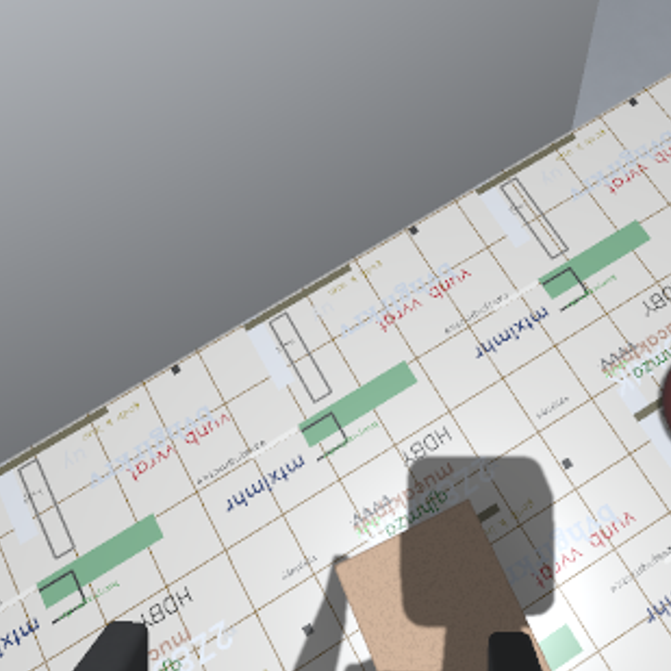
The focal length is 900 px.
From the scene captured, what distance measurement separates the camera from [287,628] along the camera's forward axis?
488mm

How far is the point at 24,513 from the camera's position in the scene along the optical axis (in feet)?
1.720

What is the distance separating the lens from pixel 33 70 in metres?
0.594

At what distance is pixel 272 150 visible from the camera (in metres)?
0.830

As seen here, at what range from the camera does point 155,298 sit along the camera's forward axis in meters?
0.975

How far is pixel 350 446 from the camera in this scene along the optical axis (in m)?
0.507

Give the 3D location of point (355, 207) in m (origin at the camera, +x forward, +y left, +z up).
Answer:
(1.029, -0.022, 0.148)

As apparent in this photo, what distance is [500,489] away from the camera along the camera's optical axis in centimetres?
48.9

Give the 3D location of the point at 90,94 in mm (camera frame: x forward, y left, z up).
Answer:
(641, 174, 172)

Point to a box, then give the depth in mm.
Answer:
(437,630), 385 mm

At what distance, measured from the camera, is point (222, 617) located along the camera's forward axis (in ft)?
1.621
